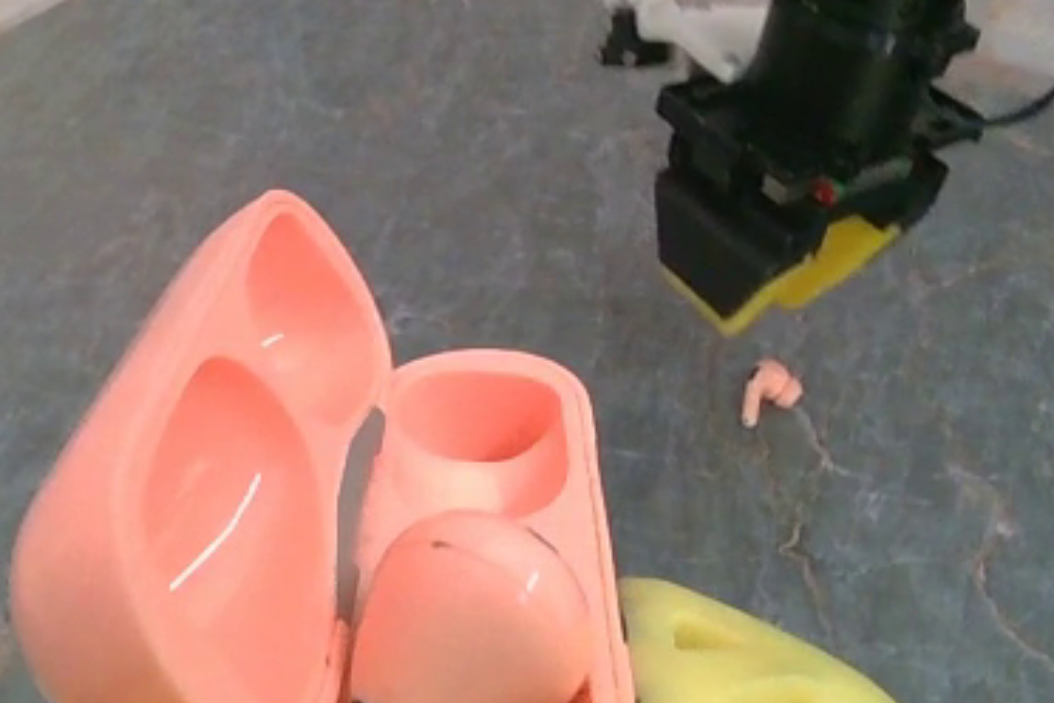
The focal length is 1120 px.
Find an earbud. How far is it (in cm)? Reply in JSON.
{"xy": [474, 627], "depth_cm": 6.5}
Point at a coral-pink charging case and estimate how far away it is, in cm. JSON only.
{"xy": [177, 627], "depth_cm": 5.8}
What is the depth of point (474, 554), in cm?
6.7
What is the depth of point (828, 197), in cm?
35.5
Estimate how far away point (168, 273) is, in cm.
52.6
